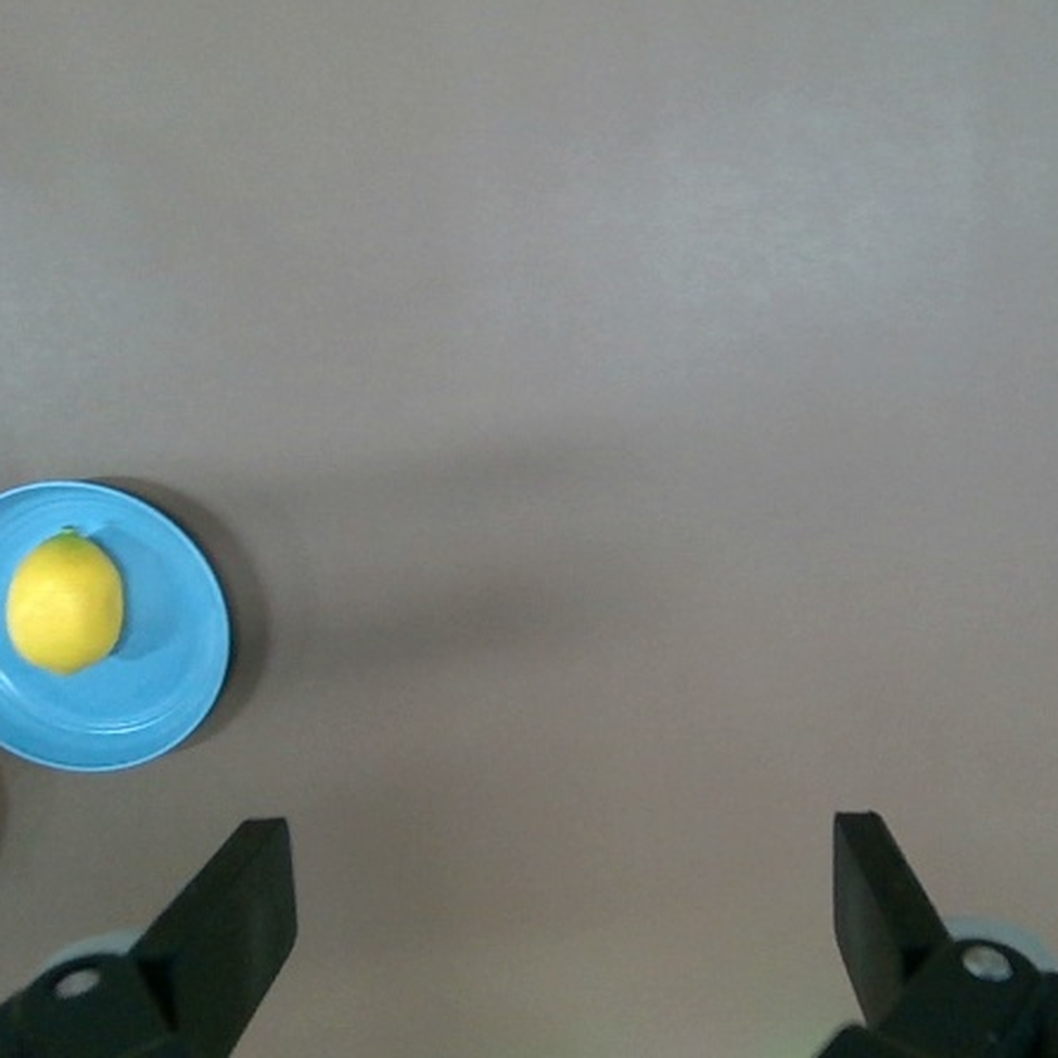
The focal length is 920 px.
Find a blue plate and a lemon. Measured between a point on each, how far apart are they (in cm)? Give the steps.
Blue plate: pixel (160, 691), depth ≈ 61.1 cm
Lemon: pixel (62, 606), depth ≈ 55.0 cm
Gap across the image ≈ 7.0 cm
Depth gap = 61.1 - 55.0 = 6.1 cm
Total distance = sqrt(gap across the image^2 + depth gap^2) = sqrt(7.0^2 + 6.1^2) = 9.3 cm
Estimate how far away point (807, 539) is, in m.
0.61
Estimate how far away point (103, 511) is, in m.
0.59
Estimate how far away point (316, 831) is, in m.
0.64
